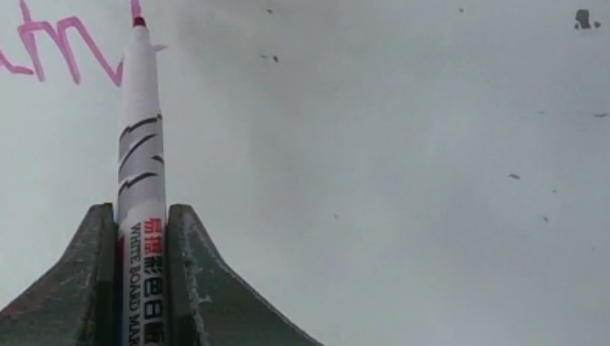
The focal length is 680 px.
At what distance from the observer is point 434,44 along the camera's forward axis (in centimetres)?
17.7

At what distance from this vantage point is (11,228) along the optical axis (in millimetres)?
275

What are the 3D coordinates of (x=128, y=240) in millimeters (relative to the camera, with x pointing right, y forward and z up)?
(-31, 116, -12)

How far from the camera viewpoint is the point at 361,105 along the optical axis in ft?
0.64

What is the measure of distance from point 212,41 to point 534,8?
0.267 feet

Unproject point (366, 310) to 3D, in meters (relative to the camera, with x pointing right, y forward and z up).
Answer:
(0.021, 0.258, -0.050)

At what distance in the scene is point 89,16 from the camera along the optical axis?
0.19m

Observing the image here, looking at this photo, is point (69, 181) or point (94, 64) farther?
point (69, 181)

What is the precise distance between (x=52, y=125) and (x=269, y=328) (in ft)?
0.56

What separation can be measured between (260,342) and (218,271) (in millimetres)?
26

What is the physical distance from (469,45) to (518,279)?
0.290 ft

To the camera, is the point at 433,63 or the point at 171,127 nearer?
the point at 433,63

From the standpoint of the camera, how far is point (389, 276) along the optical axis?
242 mm

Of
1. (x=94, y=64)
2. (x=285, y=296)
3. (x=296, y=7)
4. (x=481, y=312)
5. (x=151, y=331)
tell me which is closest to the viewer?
(x=151, y=331)

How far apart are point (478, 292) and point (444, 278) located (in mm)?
12

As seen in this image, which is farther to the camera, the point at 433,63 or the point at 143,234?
the point at 433,63

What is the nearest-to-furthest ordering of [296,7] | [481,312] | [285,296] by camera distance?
[296,7] < [481,312] < [285,296]

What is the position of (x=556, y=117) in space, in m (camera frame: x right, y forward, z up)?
(0.062, 0.186, 0.015)

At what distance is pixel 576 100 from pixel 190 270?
12.1 centimetres

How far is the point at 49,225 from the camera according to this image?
268 millimetres

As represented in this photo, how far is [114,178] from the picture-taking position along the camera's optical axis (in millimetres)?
238

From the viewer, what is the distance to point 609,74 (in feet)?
0.57

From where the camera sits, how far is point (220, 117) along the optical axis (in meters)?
0.21
